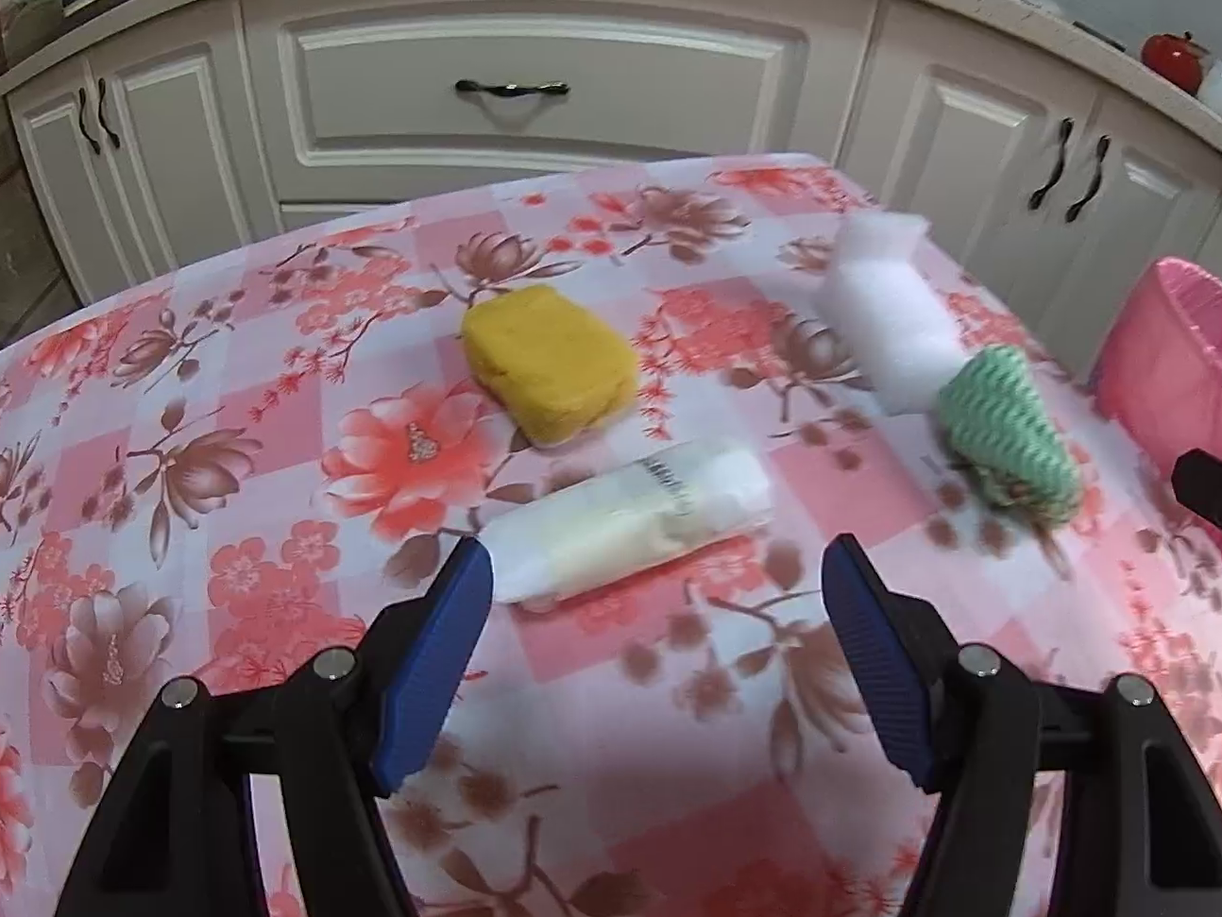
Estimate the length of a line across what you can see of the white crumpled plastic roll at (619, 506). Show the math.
Real size ~ 3.4 cm
Opposite edges: (607, 472), (644, 571)
Size in the image = sqrt((644 - 607)**2 + (571 - 472)**2) = 106 px
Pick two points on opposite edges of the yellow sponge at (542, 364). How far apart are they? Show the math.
Real size ~ 5.3 cm
Opposite edges: (498, 402), (598, 317)
Size in the image = sqrt((598 - 498)**2 + (402 - 317)**2) = 131 px
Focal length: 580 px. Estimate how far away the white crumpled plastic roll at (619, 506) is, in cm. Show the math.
Distance from the camera = focal length * real size / size in the image = 580 * 3.4 / 106 = 18.6 cm
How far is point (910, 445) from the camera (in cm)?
24.4
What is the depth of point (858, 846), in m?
0.131
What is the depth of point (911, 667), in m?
0.075
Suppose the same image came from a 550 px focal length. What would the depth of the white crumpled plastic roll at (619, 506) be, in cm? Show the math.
Distance from the camera = focal length * real size / size in the image = 550 * 3.4 / 106 = 17.6 cm
